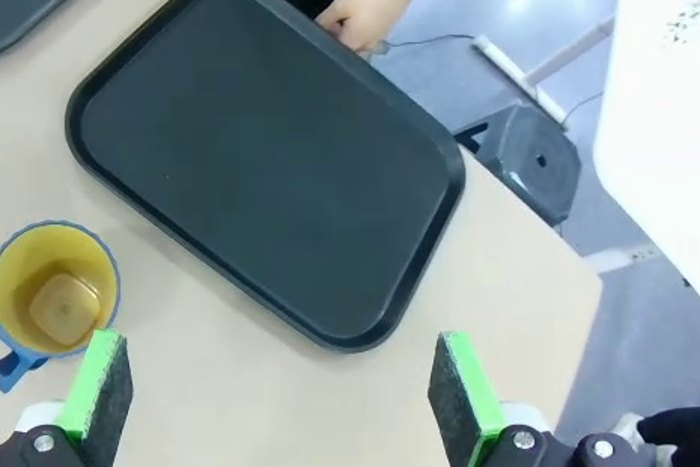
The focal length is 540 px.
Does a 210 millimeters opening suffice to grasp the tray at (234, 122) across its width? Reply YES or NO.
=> NO
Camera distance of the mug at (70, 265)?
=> Approx. 366 millimeters
